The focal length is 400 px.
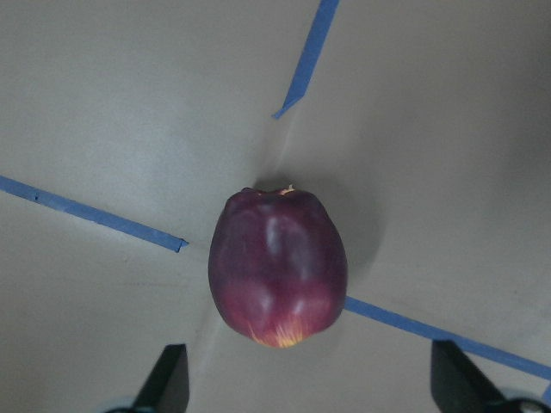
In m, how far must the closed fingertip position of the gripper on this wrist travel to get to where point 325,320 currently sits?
0.050

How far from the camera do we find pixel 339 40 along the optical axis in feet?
0.744

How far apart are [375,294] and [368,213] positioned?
57 millimetres

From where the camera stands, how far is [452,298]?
0.266m

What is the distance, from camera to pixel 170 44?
232 millimetres

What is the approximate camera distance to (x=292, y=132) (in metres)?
0.242

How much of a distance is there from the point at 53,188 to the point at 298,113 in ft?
0.541

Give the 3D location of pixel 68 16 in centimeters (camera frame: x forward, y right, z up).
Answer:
(23.1, -12.1, 11.0)

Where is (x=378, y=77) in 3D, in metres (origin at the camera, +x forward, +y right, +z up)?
(0.231, 0.058, 0.075)

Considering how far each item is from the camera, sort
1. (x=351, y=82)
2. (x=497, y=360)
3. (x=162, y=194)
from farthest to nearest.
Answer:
(x=497, y=360) → (x=162, y=194) → (x=351, y=82)

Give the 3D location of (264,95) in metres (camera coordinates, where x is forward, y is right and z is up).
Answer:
(0.237, -0.007, 0.065)

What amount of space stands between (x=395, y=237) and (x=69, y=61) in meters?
0.227

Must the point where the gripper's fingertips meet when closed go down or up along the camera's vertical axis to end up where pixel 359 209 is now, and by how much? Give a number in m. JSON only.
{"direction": "up", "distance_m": 0.056}

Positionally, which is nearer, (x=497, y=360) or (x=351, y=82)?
(x=351, y=82)

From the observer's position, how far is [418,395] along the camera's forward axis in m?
0.288

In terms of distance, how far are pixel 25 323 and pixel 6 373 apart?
0.166 feet

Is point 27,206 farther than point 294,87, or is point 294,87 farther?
point 27,206

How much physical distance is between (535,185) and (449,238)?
5.9cm

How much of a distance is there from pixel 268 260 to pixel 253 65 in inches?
4.48

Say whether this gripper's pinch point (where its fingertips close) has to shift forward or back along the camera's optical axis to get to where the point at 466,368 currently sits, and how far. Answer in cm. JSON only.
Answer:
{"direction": "back", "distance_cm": 3.8}

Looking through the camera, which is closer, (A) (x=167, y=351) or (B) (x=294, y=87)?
(A) (x=167, y=351)

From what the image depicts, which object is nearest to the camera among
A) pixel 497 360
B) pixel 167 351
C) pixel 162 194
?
pixel 167 351

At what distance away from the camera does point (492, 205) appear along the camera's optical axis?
24.8 centimetres

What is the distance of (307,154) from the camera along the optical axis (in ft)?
0.804

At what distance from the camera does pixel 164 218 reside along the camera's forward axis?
261 millimetres

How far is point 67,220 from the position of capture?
265 mm

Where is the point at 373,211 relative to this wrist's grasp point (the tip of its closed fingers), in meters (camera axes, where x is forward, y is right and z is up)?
(0.092, 0.049, 0.055)
